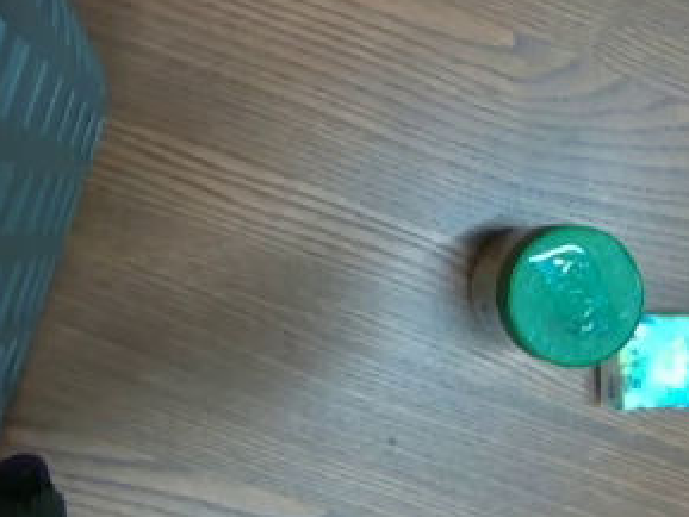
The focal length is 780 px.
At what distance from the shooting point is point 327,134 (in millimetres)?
425

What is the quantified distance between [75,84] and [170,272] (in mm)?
133

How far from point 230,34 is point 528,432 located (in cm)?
27.3

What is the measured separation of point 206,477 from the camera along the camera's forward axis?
1.391 feet

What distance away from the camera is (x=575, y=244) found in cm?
34.3

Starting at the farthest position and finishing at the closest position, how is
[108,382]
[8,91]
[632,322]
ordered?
[108,382] → [632,322] → [8,91]

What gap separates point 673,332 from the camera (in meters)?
0.402

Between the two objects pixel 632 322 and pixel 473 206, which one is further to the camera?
pixel 473 206

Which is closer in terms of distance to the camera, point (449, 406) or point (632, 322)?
point (632, 322)

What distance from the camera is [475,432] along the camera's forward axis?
1.404 ft

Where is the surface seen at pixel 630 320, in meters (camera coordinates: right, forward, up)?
(0.132, 0.345, -0.029)

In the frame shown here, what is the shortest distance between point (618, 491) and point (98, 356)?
0.294 metres

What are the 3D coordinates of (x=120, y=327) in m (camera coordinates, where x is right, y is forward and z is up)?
(-0.115, 0.422, -0.036)

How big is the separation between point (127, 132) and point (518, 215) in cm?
21.5

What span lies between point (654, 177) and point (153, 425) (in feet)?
1.013

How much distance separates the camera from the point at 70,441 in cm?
42.2

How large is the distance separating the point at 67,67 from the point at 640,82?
12.05 inches

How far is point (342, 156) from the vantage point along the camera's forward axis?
0.425m

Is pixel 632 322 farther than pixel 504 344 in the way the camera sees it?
No

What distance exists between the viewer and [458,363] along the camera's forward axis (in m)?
0.427

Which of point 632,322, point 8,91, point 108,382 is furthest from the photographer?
point 108,382

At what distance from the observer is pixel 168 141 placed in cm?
42.2

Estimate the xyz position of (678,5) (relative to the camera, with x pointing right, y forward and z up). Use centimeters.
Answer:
(19.7, 43.1, 14.9)
